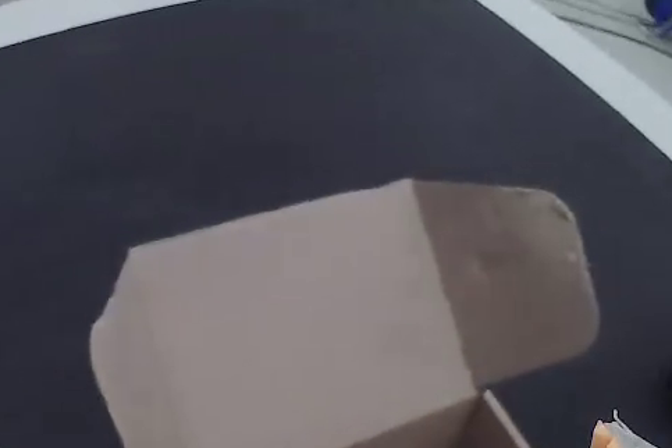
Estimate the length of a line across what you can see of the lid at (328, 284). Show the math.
Physical size: about 12.4 cm
Opposite edges: (295, 205), (389, 427)
Size in pixels = sqrt((389 - 295)^2 + (427 - 205)^2) = 241 px
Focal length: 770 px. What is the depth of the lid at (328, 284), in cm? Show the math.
Distance = focal length * physical size / size in pixels = 770 * 12.4 / 241 = 39.6 cm
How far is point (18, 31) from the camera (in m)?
0.849
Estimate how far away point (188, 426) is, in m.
0.361
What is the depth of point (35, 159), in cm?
66.9
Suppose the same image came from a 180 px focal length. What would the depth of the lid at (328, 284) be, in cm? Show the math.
Distance = focal length * physical size / size in pixels = 180 * 12.4 / 241 = 9.3 cm
